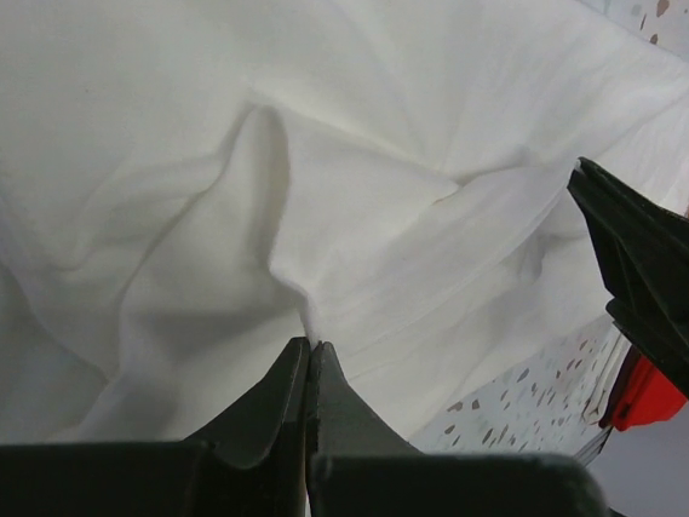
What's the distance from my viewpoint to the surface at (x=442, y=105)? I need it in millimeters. 186
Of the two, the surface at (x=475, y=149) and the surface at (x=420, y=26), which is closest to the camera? surface at (x=420, y=26)
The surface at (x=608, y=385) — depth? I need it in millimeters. 648
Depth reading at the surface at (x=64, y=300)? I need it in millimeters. 116
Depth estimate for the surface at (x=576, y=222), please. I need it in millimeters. 341
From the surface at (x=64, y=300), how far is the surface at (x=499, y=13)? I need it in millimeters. 185
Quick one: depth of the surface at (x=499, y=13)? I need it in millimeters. 189
